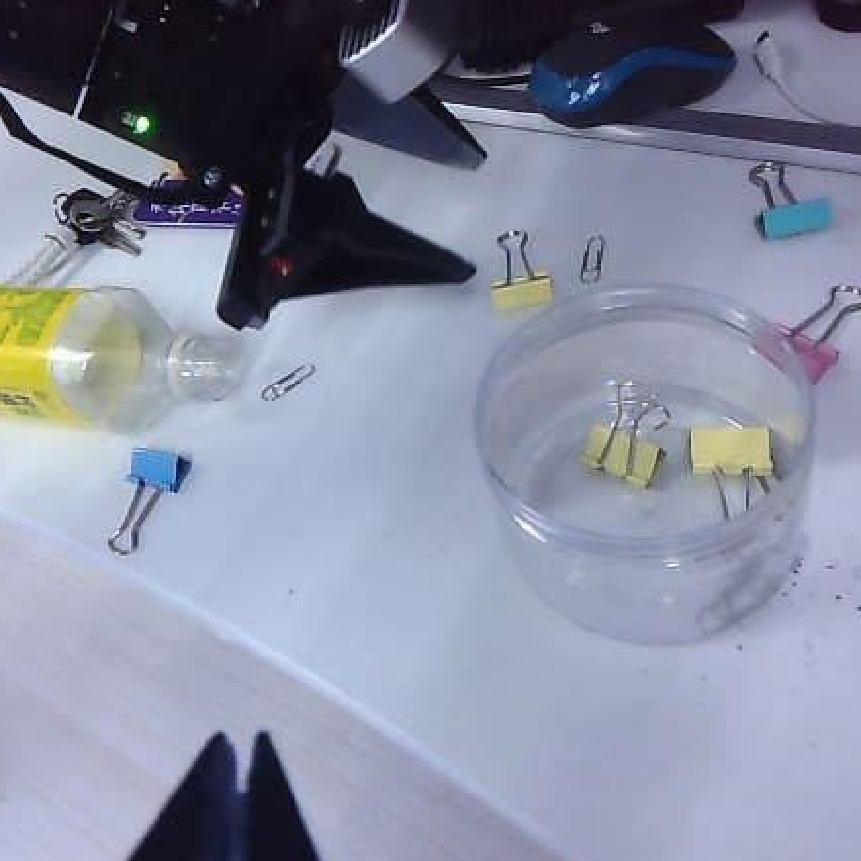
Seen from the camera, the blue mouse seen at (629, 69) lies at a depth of 41.1 cm.
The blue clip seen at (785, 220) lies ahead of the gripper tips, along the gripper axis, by 29.0 cm.
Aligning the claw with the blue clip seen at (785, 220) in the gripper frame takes 18.8 cm right and 4.7 cm down.
